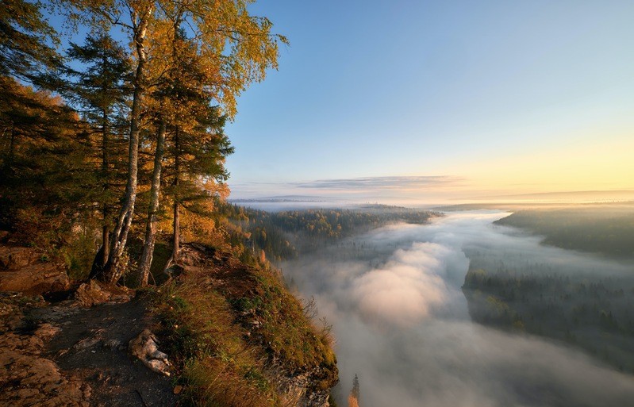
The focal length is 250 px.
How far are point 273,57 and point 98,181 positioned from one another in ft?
27.1

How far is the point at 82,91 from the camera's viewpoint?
8.70 metres

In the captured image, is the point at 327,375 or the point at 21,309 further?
the point at 327,375

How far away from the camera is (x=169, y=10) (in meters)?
7.08

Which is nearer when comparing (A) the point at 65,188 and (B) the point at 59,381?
(B) the point at 59,381

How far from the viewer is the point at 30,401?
292 centimetres

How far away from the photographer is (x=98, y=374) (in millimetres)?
3797

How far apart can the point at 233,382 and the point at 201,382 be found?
52 centimetres

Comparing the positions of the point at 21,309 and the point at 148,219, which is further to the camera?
the point at 148,219

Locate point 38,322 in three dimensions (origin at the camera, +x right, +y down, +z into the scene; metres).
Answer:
(-5.53, 2.36, 4.89)

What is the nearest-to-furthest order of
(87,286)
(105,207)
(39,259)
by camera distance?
(87,286)
(39,259)
(105,207)

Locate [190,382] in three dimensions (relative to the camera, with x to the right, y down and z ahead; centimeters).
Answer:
(-200, 283, 390)

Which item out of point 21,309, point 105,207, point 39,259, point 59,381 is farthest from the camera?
point 105,207

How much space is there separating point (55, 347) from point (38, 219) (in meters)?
8.92

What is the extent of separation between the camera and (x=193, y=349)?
4.70m

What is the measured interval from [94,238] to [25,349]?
12041 millimetres

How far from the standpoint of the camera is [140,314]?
5562 mm

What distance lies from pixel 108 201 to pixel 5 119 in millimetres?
7472

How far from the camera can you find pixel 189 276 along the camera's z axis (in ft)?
30.2

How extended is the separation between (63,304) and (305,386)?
6.70m

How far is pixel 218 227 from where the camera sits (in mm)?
20438

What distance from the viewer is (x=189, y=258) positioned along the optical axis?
40.1 feet

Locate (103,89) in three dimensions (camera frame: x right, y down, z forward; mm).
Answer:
(-7495, -4012, 8648)
